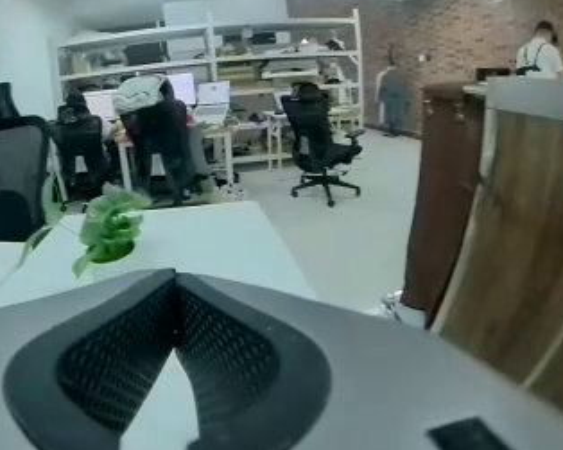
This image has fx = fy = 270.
**Question:** Tell me the distance from the viewpoint to the point at (402, 29). Report lengths in m.
**Answer:** That's 4.23 metres.

**Question:** Need to know if the point at (233, 79) is further from the camera than the point at (85, 275).
**Answer:** Yep.

**Question:** Let me check the distance from the point at (58, 99) to the point at (233, 79). Report lengths in m.
**Answer:** It comes to 2.22 metres.

**Question:** From where the camera sits, does the point at (314, 76) lie nearer than the point at (15, 8)?
**Answer:** Nope.

